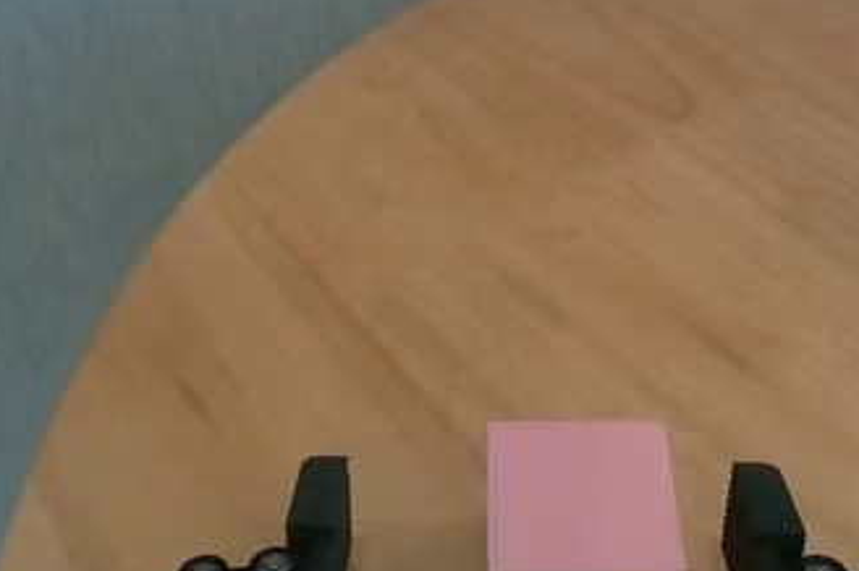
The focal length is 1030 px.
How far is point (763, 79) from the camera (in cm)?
31.2
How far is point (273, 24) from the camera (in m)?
0.43
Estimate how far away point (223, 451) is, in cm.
21.1
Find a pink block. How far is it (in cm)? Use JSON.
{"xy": [582, 512], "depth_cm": 16.4}
